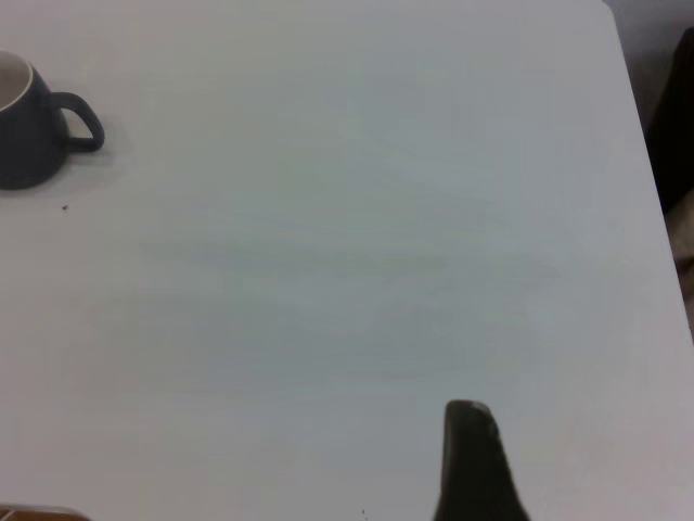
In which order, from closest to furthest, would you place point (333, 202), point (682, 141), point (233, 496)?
point (233, 496), point (333, 202), point (682, 141)

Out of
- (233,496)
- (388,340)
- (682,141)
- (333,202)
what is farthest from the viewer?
(682,141)

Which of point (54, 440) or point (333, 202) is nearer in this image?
point (54, 440)

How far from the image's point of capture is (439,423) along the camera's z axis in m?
0.465

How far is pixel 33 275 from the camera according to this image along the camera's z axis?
1.709ft

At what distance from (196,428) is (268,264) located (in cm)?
13.8

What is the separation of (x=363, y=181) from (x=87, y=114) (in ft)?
0.772

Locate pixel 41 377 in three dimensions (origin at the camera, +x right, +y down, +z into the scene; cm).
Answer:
(-21.6, 8.0, 48.0)

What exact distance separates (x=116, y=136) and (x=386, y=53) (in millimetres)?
265

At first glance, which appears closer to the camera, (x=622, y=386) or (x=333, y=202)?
(x=622, y=386)

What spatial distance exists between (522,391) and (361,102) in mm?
299

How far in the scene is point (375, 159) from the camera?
1.905 ft

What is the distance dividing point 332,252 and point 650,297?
25.0 cm

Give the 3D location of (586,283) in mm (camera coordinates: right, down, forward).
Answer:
(192, 14, 521)

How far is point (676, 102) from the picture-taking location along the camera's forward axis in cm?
101.5

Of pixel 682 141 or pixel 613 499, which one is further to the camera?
pixel 682 141

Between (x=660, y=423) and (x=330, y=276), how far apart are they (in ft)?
0.855

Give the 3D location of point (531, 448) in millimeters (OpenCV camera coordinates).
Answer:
(131, 126, 458)

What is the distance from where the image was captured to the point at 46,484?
444 mm

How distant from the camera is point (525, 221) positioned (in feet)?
1.803

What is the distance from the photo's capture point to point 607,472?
451 mm

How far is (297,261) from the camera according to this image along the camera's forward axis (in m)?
0.529

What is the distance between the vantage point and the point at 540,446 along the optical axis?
18.06 inches
